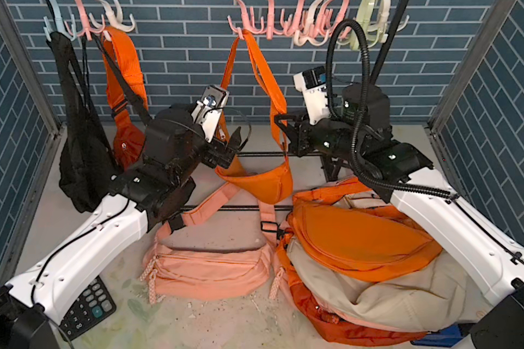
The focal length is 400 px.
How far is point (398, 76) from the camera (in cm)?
114.0
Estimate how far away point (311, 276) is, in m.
0.776
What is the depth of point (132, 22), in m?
0.731
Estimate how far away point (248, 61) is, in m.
0.720
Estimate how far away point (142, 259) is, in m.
0.921
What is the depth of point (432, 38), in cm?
105.2
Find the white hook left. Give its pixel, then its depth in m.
(110, 19), 0.726 m
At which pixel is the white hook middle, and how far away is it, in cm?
(304, 41), 73.4 cm
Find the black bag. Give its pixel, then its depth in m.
(88, 164), 0.834 m
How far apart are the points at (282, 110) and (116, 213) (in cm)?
36.9
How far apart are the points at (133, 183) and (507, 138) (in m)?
0.894
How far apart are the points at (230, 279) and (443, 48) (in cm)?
81.7
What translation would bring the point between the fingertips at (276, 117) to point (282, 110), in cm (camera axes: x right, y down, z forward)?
0.9, -1.1, -2.1
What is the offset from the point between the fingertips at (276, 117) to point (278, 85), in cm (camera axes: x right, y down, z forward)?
0.0, -5.6, -2.9
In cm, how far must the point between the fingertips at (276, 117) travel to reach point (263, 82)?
7.8
